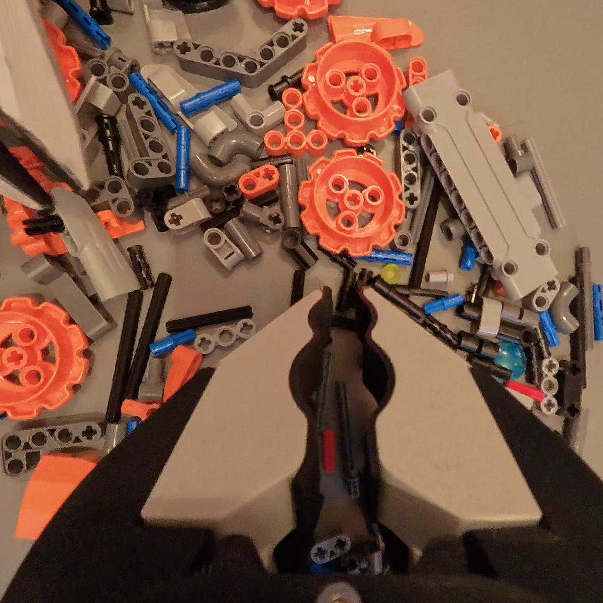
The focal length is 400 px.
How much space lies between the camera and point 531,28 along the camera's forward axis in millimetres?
175

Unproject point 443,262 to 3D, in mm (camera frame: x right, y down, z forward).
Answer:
(59, -15, 162)

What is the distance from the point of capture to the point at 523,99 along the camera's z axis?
171 millimetres

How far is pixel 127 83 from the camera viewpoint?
159mm

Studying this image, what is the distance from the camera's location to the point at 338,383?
0.153 m

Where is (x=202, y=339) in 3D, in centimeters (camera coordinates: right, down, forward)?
(-3.6, 1.5, 15.5)

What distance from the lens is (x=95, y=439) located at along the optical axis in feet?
0.475

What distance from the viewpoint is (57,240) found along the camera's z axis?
0.153 metres

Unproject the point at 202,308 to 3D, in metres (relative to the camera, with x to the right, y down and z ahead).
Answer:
(-0.036, 0.004, 0.158)

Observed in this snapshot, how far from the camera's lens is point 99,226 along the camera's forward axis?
150 millimetres

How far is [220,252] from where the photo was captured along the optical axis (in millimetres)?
155

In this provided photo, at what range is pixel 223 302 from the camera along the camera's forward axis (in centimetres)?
15.9
